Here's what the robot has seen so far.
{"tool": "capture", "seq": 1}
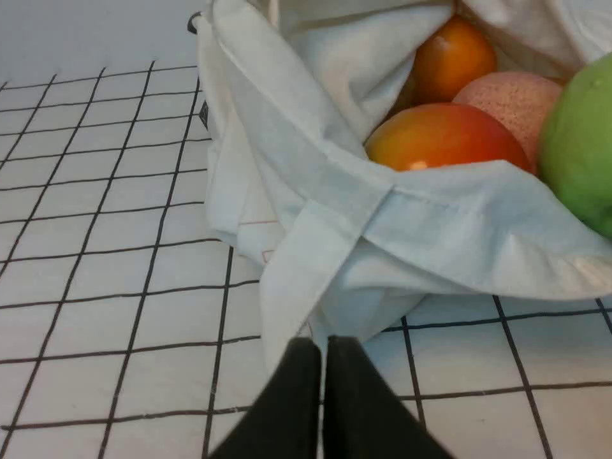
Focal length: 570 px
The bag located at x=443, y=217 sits 21 cm from the camera.
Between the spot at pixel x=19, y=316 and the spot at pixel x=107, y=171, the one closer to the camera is the spot at pixel x=19, y=316.
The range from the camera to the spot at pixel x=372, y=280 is 22 cm.
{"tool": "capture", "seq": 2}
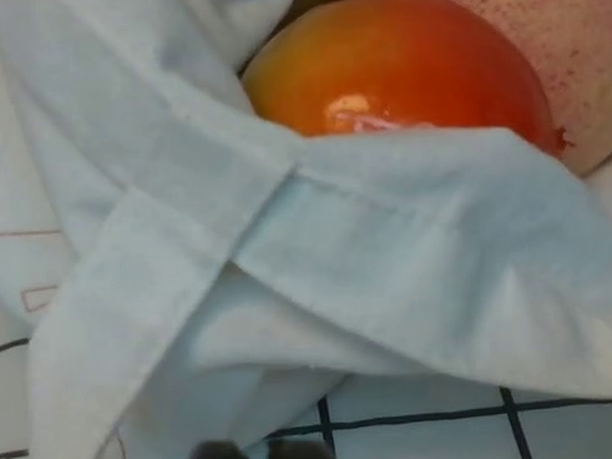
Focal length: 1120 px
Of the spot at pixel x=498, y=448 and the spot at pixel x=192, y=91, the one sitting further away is the spot at pixel x=498, y=448.
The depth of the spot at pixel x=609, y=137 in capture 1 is 21 cm.
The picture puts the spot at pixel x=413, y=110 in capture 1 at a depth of 24 cm.
